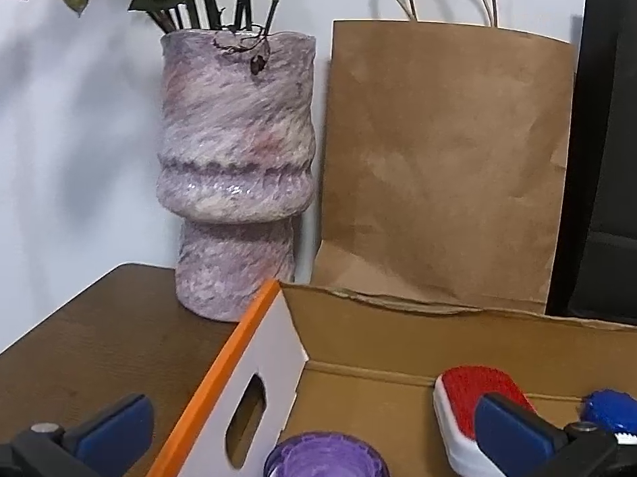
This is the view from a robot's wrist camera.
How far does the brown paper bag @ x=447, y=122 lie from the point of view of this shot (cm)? 38.0
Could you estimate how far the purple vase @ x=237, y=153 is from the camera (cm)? 35.9
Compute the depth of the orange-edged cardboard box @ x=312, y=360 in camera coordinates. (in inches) 14.6
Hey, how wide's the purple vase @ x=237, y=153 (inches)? 5.0
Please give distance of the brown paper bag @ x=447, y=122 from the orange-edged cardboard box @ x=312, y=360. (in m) 0.213
